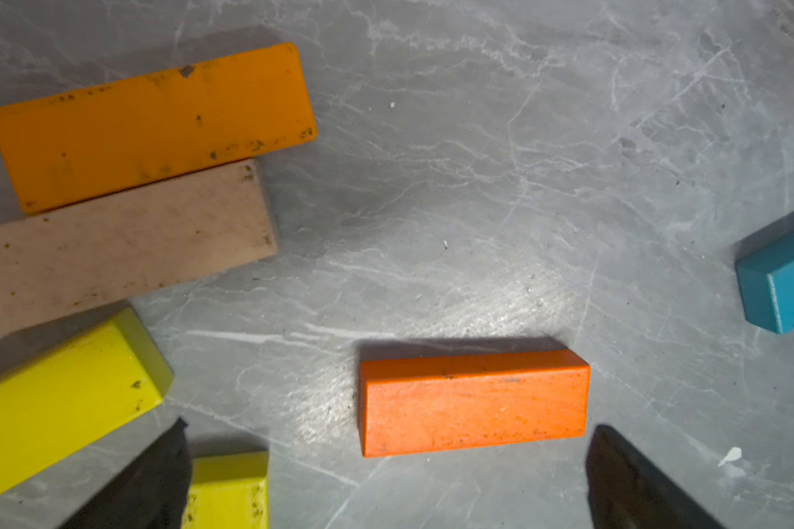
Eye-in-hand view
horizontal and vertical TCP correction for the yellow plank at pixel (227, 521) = 5.6 cm to the left, then 6.3 cm down
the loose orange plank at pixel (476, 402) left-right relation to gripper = right
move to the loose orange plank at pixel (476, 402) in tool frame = 3.0 cm to the right, then 4.0 cm down, then 4.6 cm forward
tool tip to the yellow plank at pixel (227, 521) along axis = 2.1 cm
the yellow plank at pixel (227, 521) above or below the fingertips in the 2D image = below
